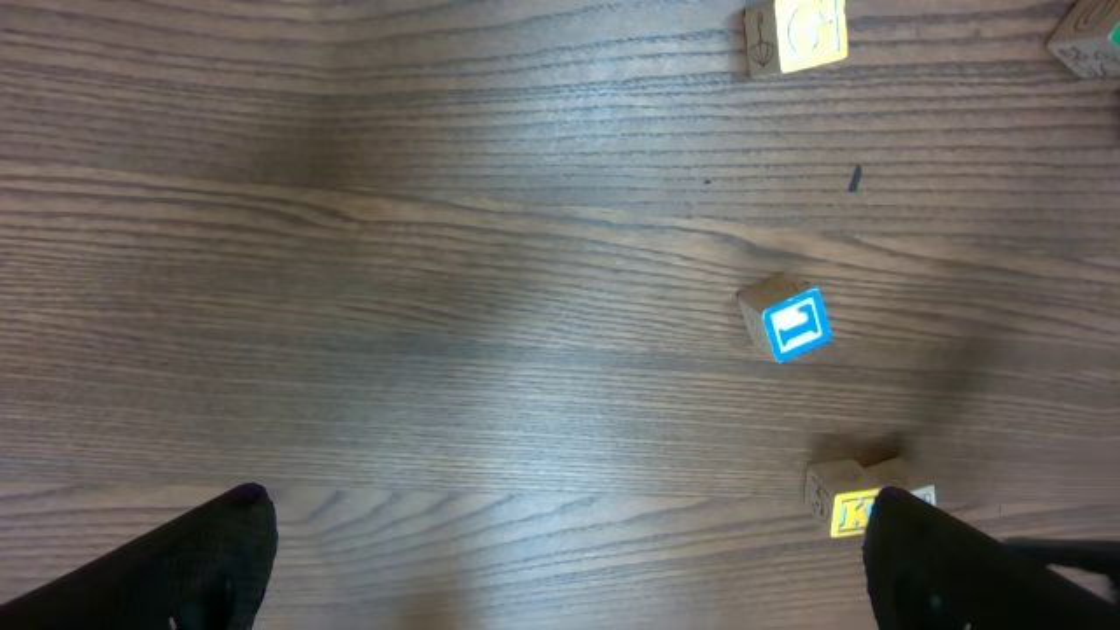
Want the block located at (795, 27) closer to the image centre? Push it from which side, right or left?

Right

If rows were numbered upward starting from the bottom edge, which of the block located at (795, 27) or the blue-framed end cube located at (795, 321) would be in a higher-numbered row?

The block

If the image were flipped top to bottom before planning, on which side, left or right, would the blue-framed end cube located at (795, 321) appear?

Right

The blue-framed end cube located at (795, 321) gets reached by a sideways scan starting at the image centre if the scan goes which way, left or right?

Right

